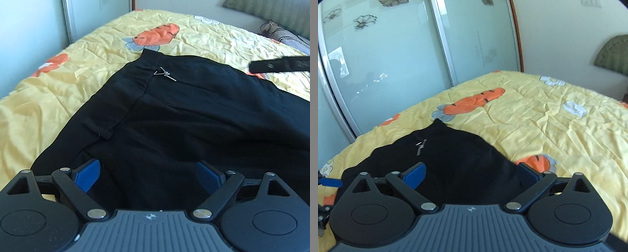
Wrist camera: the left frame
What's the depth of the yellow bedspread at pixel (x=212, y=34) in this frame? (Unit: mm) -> 473
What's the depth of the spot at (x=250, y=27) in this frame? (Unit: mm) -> 1103
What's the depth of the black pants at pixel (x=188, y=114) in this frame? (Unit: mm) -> 213
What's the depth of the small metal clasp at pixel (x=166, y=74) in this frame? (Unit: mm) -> 283
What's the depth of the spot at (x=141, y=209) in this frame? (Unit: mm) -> 141
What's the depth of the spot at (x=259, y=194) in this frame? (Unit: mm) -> 67
